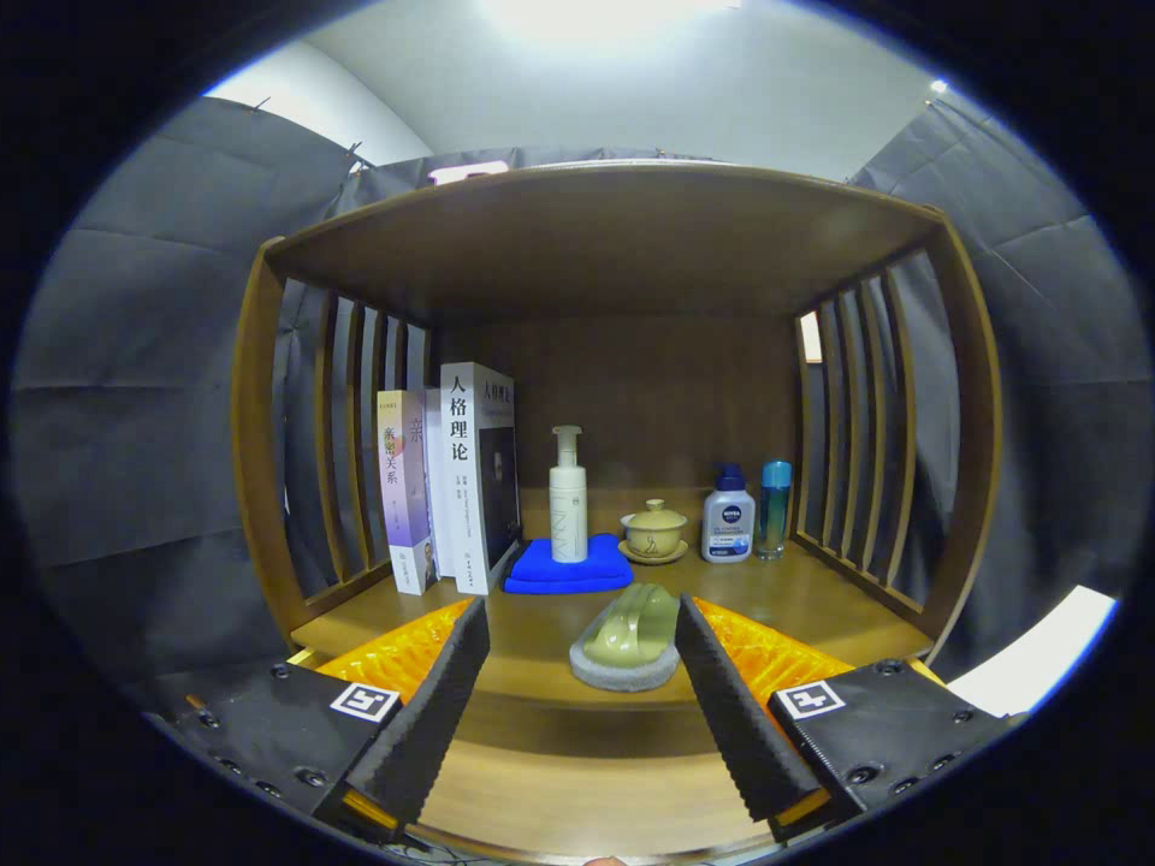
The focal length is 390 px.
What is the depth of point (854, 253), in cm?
25.5
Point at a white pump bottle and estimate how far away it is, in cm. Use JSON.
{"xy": [564, 476], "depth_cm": 44.6}
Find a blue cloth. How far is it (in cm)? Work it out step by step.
Location: (538, 575)
Endpoints: (511, 569), (627, 560)
Apparent span = √((627 − 511)² + (569 − 560)²) = 116 px
Physical span ≈ 12.5 cm
Distance from the camera = focal length × physical span ÷ apparent span = 390 × 12.5 ÷ 116 = 42.0 cm
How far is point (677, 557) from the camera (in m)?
0.45
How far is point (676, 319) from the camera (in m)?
0.52
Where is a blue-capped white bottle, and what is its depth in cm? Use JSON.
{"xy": [730, 503], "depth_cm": 43.9}
